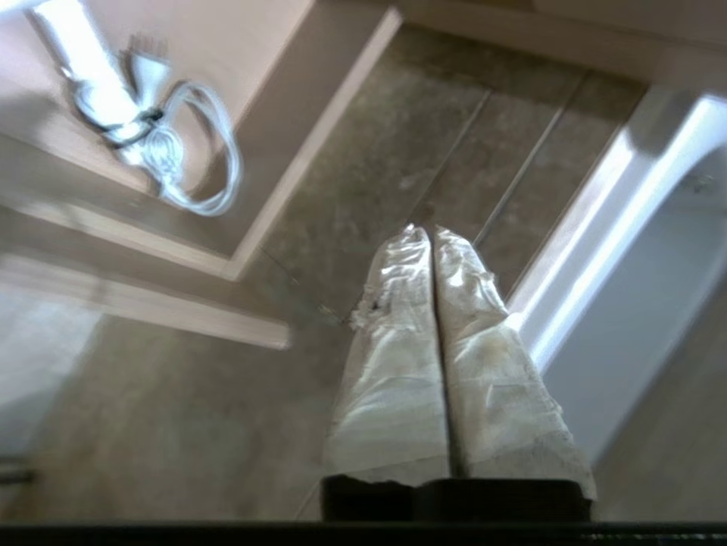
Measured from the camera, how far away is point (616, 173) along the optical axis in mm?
442

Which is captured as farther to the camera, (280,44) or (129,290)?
(280,44)

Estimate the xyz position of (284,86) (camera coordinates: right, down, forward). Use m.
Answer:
(-0.087, -0.206, 0.541)

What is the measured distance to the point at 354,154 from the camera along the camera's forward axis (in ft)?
1.941

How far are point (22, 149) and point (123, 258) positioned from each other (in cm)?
14.3

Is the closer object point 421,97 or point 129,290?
point 129,290

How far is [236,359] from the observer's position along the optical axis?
0.583 m

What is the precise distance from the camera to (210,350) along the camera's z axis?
60.8 centimetres

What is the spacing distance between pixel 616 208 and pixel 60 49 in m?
0.519

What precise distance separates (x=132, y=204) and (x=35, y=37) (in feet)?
0.513

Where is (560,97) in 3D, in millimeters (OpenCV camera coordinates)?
(195, -173, 470)

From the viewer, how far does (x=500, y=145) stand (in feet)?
1.624

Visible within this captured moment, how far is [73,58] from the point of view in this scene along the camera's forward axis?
0.432 meters

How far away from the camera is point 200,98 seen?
523mm

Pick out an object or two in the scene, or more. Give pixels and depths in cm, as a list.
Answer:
- stone floor (385,158): 56.7 cm

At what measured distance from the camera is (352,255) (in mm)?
554

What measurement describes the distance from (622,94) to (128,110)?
0.463 metres
